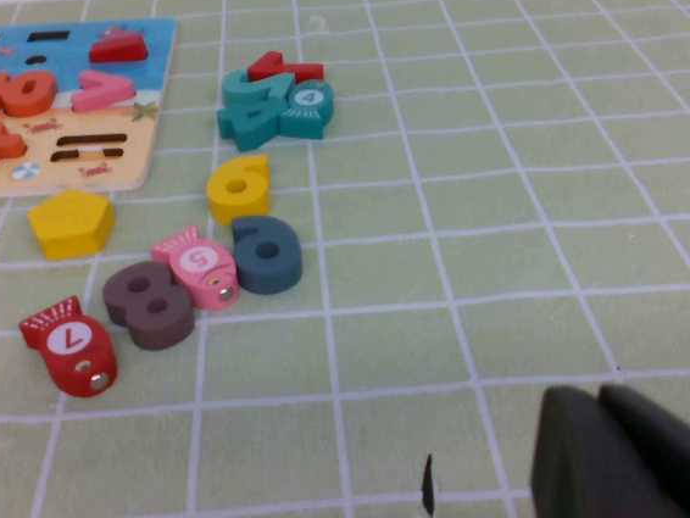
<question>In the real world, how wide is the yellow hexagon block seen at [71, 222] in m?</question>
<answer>0.035</answer>
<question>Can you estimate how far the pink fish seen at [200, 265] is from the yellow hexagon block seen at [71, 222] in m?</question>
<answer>0.067</answer>
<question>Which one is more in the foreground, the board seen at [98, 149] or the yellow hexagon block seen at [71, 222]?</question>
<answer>yellow hexagon block</answer>
